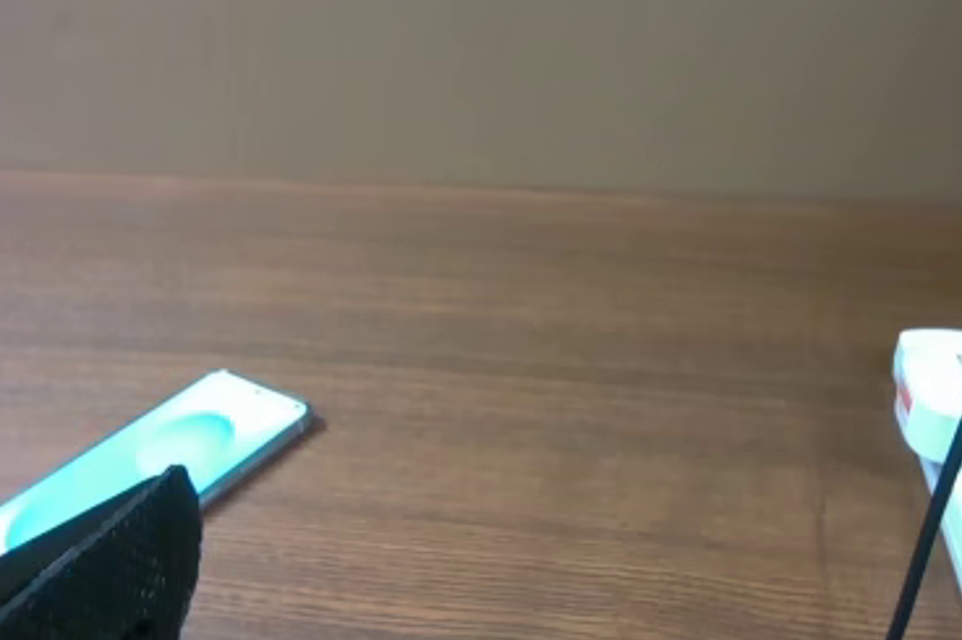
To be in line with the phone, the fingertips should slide 170 mm to the left.
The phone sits 376 mm from the camera.
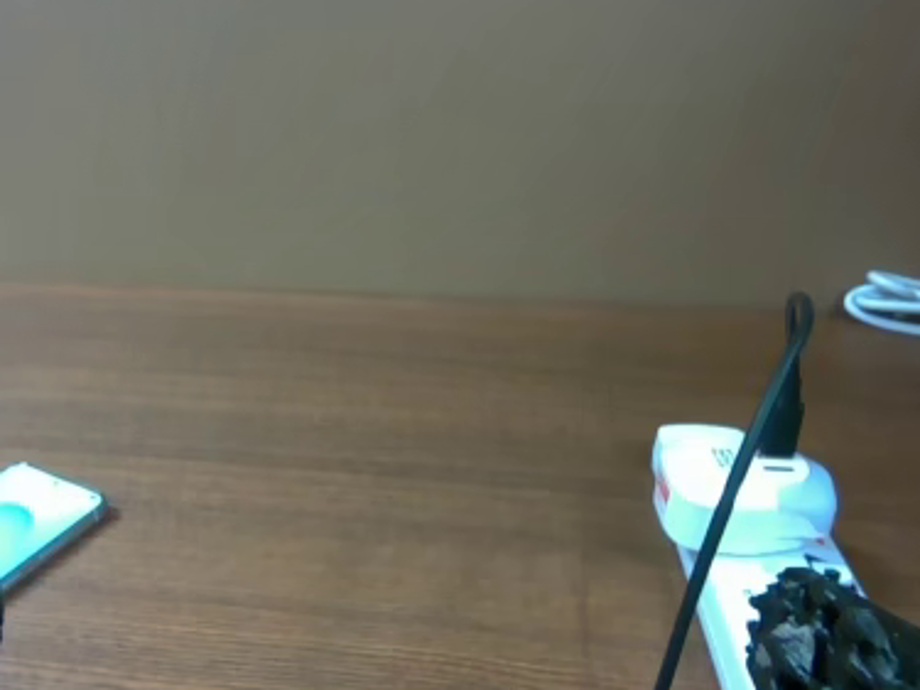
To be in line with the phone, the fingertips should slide 173 mm to the left.
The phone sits 371 mm from the camera.
